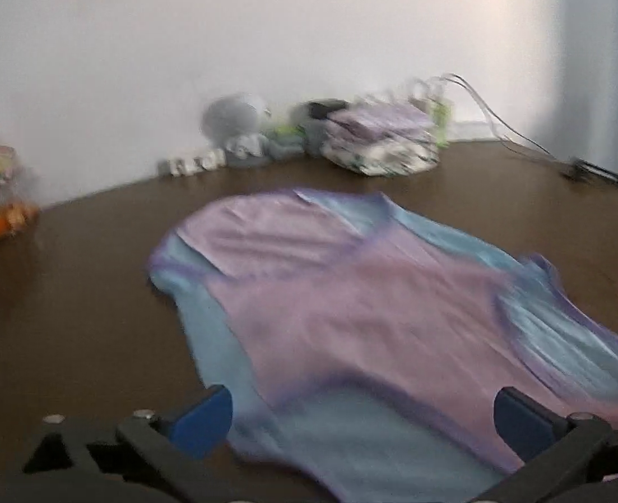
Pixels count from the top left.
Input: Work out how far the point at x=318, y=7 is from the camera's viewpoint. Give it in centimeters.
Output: Depth: 66.4 centimeters.
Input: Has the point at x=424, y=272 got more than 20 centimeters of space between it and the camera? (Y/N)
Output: Y
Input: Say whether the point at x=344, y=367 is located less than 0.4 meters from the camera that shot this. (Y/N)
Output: Y
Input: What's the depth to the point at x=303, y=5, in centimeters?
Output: 66.0 centimeters, roughly.
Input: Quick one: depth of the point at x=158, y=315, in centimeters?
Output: I'd say 34.0 centimeters.
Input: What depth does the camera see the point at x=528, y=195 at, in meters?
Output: It's about 0.469 meters away.
